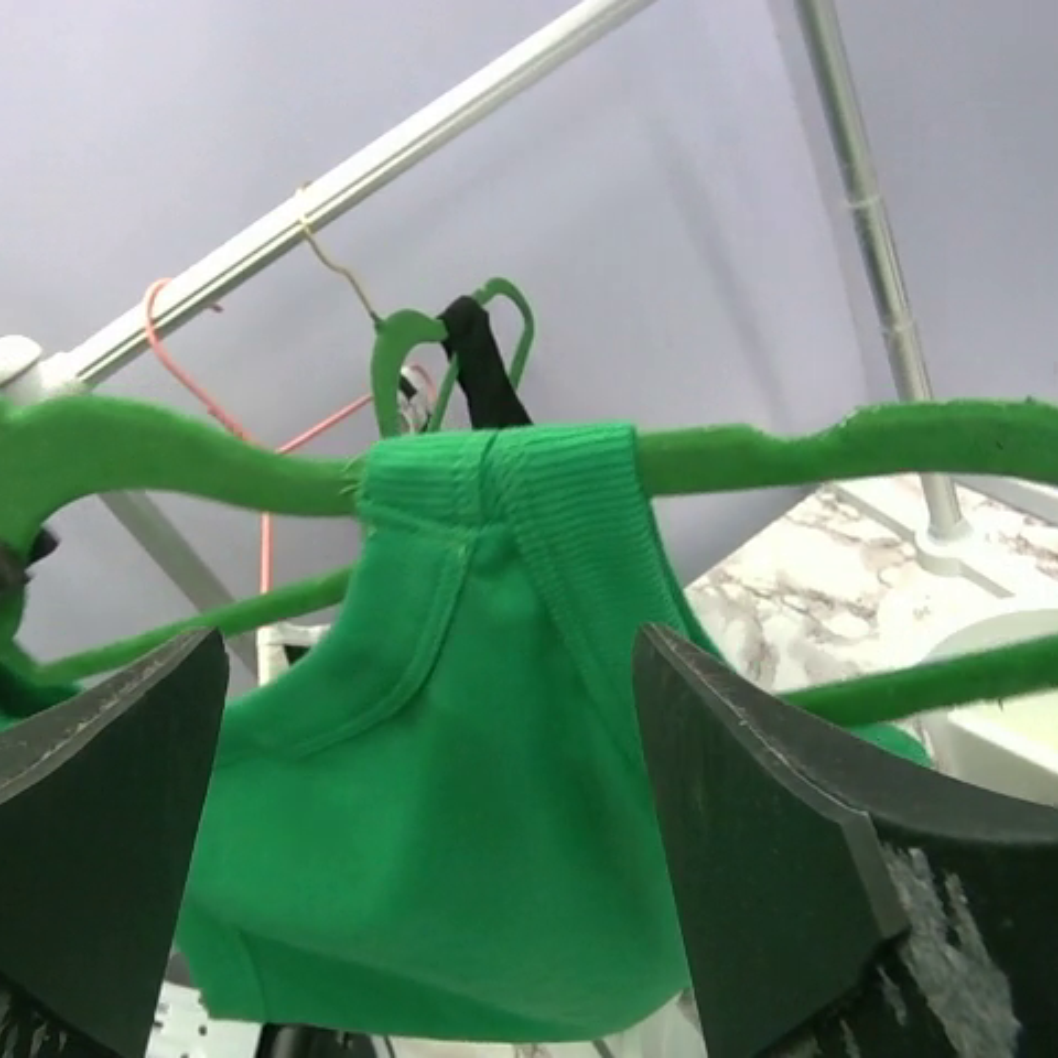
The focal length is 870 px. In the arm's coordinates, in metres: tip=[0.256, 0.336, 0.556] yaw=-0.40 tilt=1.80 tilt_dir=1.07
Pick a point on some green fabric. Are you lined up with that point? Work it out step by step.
Green fabric: at (433, 858)
Going straight down, the gripper lands at: (637, 962)
Offset right in the image ≈ -0.035 m
Offset up in the image ≈ 0.013 m
Image right, in the arm's axes = (cos(yaw), sin(yaw)) = (cos(-0.40), sin(-0.40)) = (0.921, -0.389)
Image up, in the arm's axes = (-sin(yaw), cos(yaw)) = (0.389, 0.921)
Move = offset right × image right + offset up × image up = -0.035 × (0.921, -0.389) + 0.013 × (0.389, 0.921) = (-0.027, 0.026) m
Target = tip + move = (0.256, 0.336) + (-0.027, 0.026) = (0.229, 0.362) m
Length of the move = √((-0.027)² + 0.026²) = 0.037 m
Lined up (within 0.02 m)? 0.037 ≥ 0.02, so no
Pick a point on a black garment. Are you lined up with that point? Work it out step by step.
Black garment: at (470, 347)
Going straight down, the gripper lands at: (637, 962)
Offset right in the image ≈ -0.040 m
Offset up in the image ≈ 0.416 m
Image right, in the arm's axes = (cos(yaw), sin(yaw)) = (cos(-0.40), sin(-0.40)) = (0.921, -0.389)
Image up, in the arm's axes = (-sin(yaw), cos(yaw)) = (0.389, 0.921)
Move = offset right × image right + offset up × image up = -0.040 × (0.921, -0.389) + 0.416 × (0.389, 0.921) = (0.125, 0.399) m
Target = tip + move = (0.256, 0.336) + (0.125, 0.399) = (0.381, 0.735) m
Length of the move = √(0.125² + 0.399²) = 0.418 m
Lined up (within 0.02 m)? 0.418 ≥ 0.02, so no
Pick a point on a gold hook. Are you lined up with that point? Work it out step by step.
Gold hook: at (305, 225)
Going straight down, the gripper lands at: (637, 962)
Offset right in the image ≈ -0.075 m
Offset up in the image ≈ 0.333 m
Image right, in the arm's axes = (cos(yaw), sin(yaw)) = (cos(-0.40), sin(-0.40)) = (0.921, -0.389)
Image up, in the arm's axes = (-sin(yaw), cos(yaw)) = (0.389, 0.921)
Move = offset right × image right + offset up × image up = -0.075 × (0.921, -0.389) + 0.333 × (0.389, 0.921) = (0.060, 0.336) m
Target = tip + move = (0.256, 0.336) + (0.060, 0.336) = (0.316, 0.672) m
Length of the move = √(0.060² + 0.336²) = 0.341 m
Lined up (within 0.02 m)? 0.341 ≥ 0.02, so no
